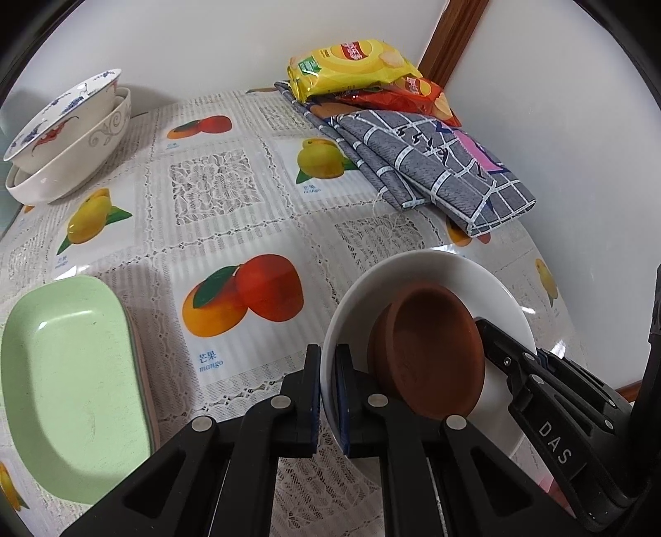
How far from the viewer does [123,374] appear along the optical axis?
0.317ft

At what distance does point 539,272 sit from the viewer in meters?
0.259

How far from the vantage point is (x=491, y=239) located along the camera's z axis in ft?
0.856

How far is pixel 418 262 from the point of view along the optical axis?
0.128 m

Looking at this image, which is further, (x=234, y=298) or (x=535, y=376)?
(x=234, y=298)

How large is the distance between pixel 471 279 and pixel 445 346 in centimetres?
4.2

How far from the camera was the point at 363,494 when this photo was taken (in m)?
0.125

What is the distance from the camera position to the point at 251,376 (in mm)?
147

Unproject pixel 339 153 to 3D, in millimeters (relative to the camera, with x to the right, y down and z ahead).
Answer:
(15, -150, 256)

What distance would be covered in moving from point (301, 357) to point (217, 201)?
14.6cm

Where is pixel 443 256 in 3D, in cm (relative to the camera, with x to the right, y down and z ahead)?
(6.4, -1.7, 12.8)

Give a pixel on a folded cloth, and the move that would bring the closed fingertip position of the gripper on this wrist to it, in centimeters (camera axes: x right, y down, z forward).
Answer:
(430, 165), offset (9.4, -14.4, 6.6)

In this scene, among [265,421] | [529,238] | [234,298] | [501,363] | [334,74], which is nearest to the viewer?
[265,421]

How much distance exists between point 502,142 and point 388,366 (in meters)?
0.545

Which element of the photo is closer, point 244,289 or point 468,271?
point 468,271

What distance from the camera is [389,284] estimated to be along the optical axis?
0.125 metres

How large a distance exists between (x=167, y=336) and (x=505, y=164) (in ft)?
1.986

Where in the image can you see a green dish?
[70, 393]

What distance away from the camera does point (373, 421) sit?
0.072 m
